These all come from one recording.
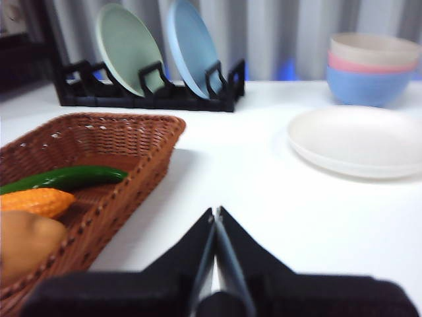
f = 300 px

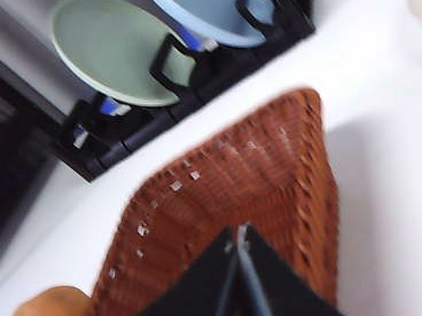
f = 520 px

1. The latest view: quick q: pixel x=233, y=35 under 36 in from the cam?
yep
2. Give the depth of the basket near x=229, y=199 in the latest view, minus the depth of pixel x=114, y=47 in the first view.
-6.7 in
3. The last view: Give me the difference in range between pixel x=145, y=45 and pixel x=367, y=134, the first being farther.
about 13.0 in
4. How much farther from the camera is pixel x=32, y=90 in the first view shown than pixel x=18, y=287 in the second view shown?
5.4 in
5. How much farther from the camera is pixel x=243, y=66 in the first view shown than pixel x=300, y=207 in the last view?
14.3 in
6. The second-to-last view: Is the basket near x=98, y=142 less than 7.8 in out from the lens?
nope
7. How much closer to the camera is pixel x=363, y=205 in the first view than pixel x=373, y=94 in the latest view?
3.9 in
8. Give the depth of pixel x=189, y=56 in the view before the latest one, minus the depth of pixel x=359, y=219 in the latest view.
10.6 in
